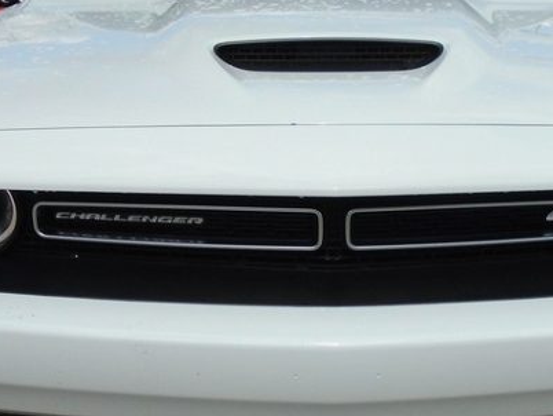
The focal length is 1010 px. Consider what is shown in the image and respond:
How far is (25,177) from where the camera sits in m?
1.63

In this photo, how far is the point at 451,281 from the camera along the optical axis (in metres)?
1.66

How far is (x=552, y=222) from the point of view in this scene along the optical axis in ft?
5.57

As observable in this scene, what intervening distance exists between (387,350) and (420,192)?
25cm

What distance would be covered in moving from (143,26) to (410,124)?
0.93m

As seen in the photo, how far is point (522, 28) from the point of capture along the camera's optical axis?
233 cm

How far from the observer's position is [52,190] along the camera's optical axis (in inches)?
64.8

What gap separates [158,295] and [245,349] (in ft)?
0.62

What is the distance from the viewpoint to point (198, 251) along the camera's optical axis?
1.70 m

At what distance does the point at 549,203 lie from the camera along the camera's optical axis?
1640 millimetres

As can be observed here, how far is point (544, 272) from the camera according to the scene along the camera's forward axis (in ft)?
5.57

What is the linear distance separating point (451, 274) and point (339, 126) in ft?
1.03

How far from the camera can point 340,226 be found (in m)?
1.64

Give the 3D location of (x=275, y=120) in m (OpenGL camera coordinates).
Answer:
(0.00, 0.14, -1.66)

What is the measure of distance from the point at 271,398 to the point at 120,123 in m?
0.52

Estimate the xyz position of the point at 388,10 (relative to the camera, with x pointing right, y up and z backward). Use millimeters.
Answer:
(263, 459, -2381)

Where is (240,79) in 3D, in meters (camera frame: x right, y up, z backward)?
(-0.06, 0.23, -1.86)

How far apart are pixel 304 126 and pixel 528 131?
1.21ft
